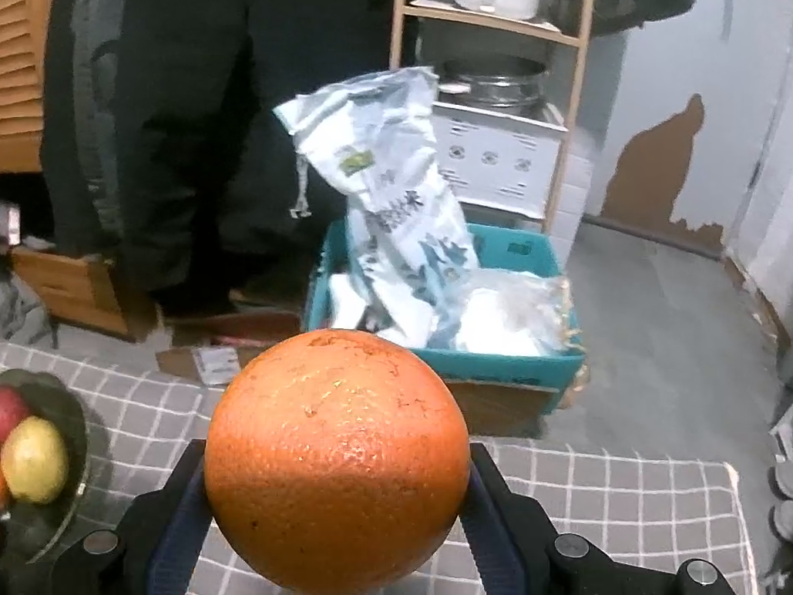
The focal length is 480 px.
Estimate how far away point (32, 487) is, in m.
0.35
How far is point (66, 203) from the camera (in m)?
0.66
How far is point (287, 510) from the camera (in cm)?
8.5
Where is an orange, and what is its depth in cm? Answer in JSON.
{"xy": [337, 461], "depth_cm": 8.5}
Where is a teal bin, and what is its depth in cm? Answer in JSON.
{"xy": [499, 245], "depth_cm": 72.8}
